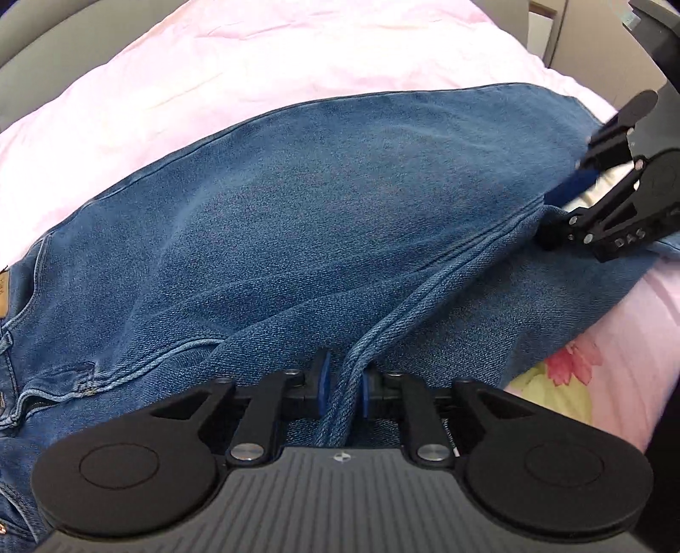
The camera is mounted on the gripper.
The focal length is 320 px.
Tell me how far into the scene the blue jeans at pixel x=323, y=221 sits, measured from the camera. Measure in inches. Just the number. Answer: 7.6
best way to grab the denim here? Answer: pinch a raised fold or edge between the fingers
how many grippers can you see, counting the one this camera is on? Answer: There are two grippers in view.
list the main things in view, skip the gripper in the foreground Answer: jeans, pink floral sheet, another gripper
